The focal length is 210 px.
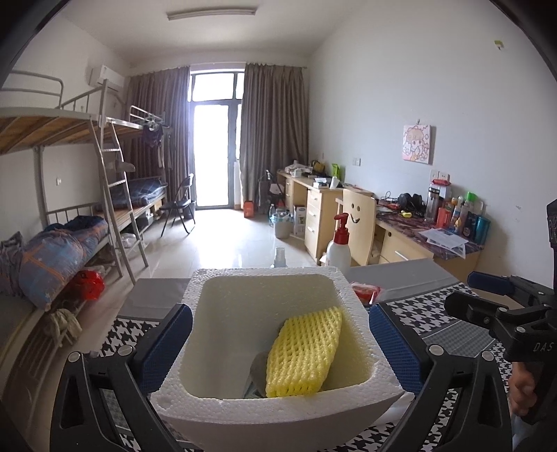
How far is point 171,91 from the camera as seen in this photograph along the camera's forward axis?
2586 millimetres

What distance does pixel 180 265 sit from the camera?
6.395ft

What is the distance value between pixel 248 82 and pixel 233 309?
381.1cm

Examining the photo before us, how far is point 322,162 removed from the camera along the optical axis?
2.97m

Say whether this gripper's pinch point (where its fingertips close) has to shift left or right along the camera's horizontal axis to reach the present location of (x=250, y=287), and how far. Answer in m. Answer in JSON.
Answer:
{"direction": "left", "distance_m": 0.032}

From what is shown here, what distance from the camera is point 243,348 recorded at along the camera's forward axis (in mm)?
263

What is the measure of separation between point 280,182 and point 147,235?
2.15 meters

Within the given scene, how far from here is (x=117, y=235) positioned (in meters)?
1.32

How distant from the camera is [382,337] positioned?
0.294 ft

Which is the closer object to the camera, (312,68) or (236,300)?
(236,300)

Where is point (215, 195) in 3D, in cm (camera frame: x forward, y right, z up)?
(365.6, -114.7, 82.4)

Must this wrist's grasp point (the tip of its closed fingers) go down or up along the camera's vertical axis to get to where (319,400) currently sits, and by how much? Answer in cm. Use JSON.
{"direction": "down", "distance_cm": 6.0}

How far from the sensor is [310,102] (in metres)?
3.09

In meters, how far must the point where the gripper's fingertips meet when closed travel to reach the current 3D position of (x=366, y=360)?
0.09

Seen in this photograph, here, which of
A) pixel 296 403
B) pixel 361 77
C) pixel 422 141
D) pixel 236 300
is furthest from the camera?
pixel 361 77

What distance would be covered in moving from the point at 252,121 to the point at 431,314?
3.60 m

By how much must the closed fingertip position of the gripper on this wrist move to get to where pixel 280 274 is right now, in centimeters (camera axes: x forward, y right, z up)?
(10.3, 0.1, -0.1)

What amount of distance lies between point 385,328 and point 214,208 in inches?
153.72

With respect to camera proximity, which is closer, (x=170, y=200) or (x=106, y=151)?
(x=106, y=151)

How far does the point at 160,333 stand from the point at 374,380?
0.13 meters

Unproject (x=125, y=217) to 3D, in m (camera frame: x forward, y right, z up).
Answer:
(1.753, -1.560, 0.245)

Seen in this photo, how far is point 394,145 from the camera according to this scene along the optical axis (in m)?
1.48

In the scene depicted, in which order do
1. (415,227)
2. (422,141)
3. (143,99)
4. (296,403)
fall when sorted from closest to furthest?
(296,403)
(415,227)
(422,141)
(143,99)

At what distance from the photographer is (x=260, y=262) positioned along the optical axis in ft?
6.92

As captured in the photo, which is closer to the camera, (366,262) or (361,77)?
(366,262)

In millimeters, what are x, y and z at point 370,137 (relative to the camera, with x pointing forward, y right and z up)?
(1783, 887, 1023)

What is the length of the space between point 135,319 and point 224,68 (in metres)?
3.96
